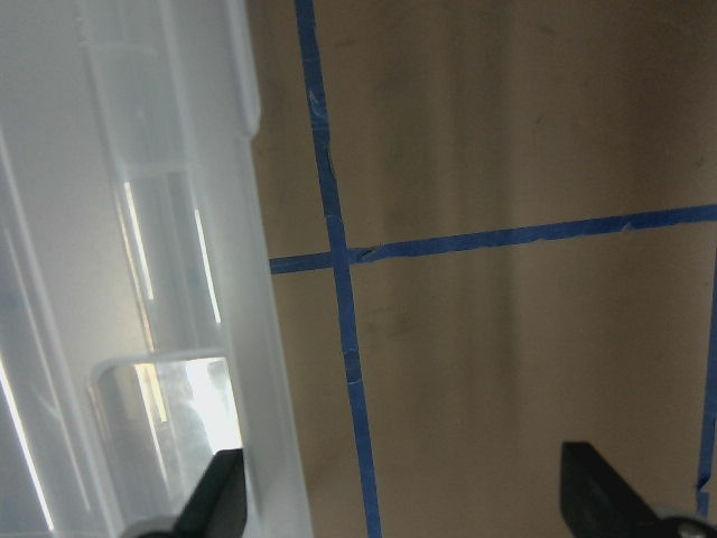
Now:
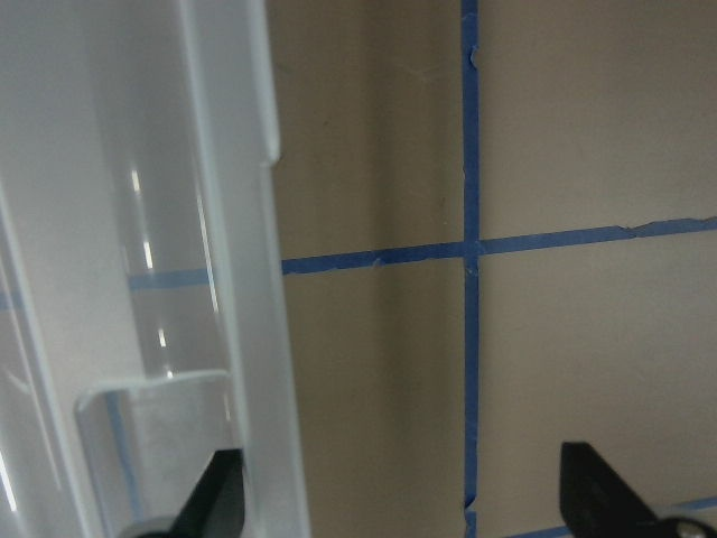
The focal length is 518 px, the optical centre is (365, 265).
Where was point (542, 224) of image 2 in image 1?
out of view
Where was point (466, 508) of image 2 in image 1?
[699, 488]
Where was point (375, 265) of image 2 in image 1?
[625, 230]
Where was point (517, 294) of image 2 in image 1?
out of view
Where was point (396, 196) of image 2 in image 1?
[652, 158]
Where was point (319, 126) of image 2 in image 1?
[580, 87]
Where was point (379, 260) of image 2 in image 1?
[629, 225]
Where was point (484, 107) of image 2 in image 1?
out of view
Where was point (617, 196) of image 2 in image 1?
out of view
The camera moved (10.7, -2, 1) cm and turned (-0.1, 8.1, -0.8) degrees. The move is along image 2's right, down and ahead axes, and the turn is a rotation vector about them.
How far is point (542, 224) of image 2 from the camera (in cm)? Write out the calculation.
In image 1: out of view, so can't triangulate
Depth by eye ≈ 33.6 cm
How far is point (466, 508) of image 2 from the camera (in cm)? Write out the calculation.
In image 1: (699, 488)
Lens distortion: small
Corrected for the turn = (699, 488) rotated by (0.1, -8.1, 0.8) degrees = (600, 474)
Disparity in x = 600 − 466 = 134 px
Pixels from centre = 600 − 365 = 235 px
Depth = (focal length × move right − pixels from centre × move ahead) ÷ disparity = (518 × 10.7 − 235 × 1) ÷ 134 = (5542.6 − 235) ÷ 134 = 5307.6 ÷ 134 = 39.6 cm
